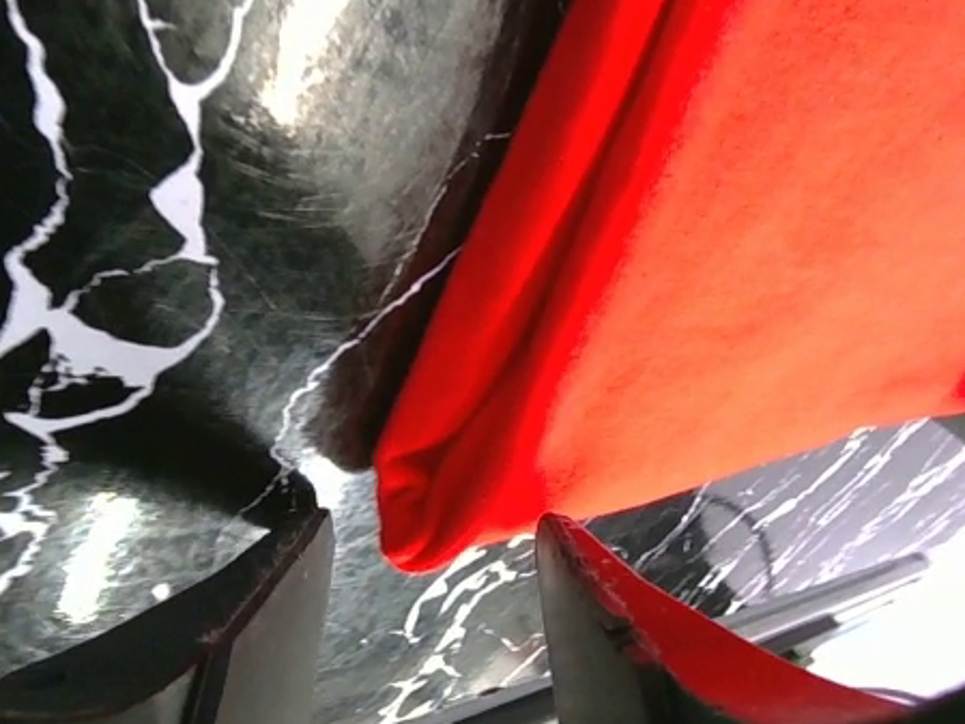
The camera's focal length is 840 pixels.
Query: Which way should I jog the tool to line it up with the red cloth near x=804, y=200, left or right?
Result: right
Query: How far does the hand need to go straight ahead to be even with the red cloth near x=804, y=200?
Result: 3.1cm
